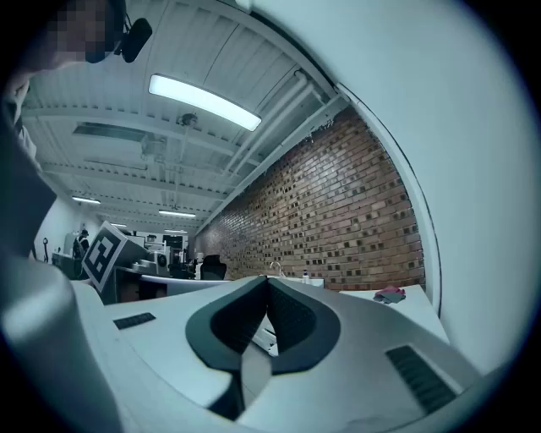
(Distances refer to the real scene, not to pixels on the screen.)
The segment joining the spot at [190, 196] and the spot at [255, 232] has a length of 2.52 m.
The depth at the spot at [177, 134] is 1.35 m.
Seen from the camera, the spot at [190, 196] lies at a depth of 3.30 m.
The spot at [255, 232] lies at roughly 2.04 m from the camera.
Given the spot at [358, 287] and the spot at [176, 228], the farther one from the lens is the spot at [176, 228].
Taking depth into account, the spot at [238, 258] and the spot at [358, 287] are 2.05 m apart.
Between the spot at [238, 258] and the spot at [330, 134], the greater distance from the camera belongs to the spot at [238, 258].
